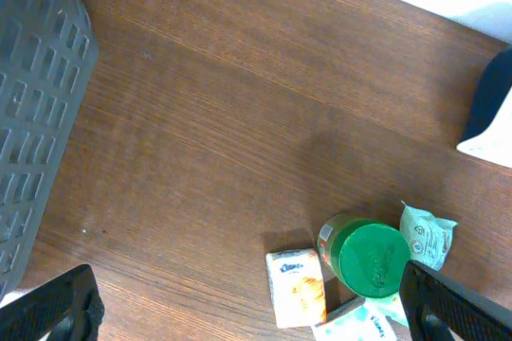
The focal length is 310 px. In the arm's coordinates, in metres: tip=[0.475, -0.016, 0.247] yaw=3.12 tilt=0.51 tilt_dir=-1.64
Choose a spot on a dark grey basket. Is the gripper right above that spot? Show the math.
Dark grey basket: at (24, 50)
Going straight down, the gripper lands at: (244, 213)
Gap right in the image ≈ -0.167 m
Gap up in the image ≈ 0.129 m
Image right, in the arm's axes = (cos(yaw), sin(yaw)) = (cos(3.12), sin(3.12)) = (-1.000, 0.022)
Image up, in the arm's axes = (-sin(yaw), cos(yaw)) = (-0.022, -1.000)
Move = gap right * image right + gap up * image up = -0.167 * (-1.000, 0.022) + 0.129 * (-0.022, -1.000) = (0.164, -0.133) m
New position = tip + move = (0.475, -0.016) + (0.164, -0.133) = (0.639, -0.149) m
Length of the move = sqrt(0.164^2 + (-0.133)^2) = 0.211 m
Lined up (within 0.02 m)? 0.211 >= 0.02, so no
